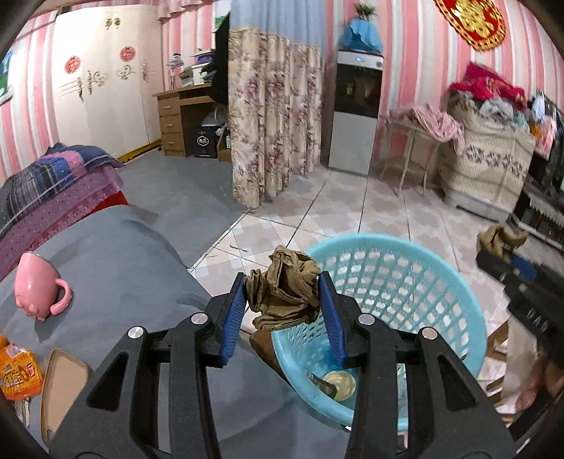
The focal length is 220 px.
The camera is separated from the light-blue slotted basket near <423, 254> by 26 cm.
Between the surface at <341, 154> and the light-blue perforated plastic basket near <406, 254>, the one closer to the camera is the light-blue perforated plastic basket near <406, 254>.
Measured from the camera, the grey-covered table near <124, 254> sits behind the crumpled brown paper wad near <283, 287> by 13 cm.
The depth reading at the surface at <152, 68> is 192 cm.
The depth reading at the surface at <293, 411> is 13 cm.
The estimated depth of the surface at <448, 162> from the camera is 134 cm.
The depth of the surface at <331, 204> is 133 cm.
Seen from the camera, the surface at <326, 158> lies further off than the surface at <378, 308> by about 152 cm.
